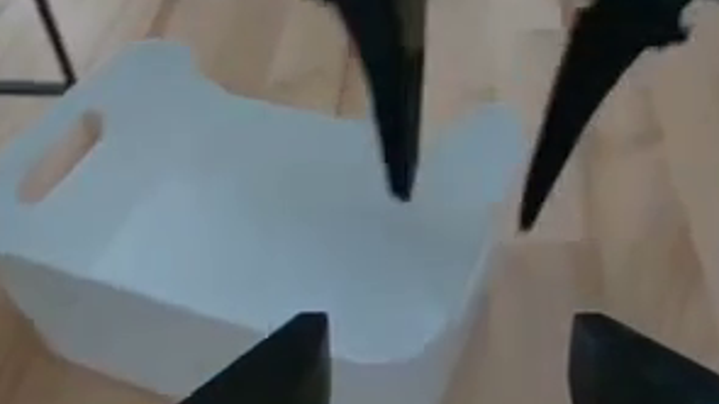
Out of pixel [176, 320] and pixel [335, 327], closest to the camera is pixel [176, 320].
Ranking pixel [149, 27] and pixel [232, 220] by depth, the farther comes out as pixel [149, 27].
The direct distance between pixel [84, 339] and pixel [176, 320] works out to 0.067 metres.
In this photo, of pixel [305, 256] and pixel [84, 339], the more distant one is pixel [305, 256].
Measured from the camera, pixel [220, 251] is 0.387 metres away.
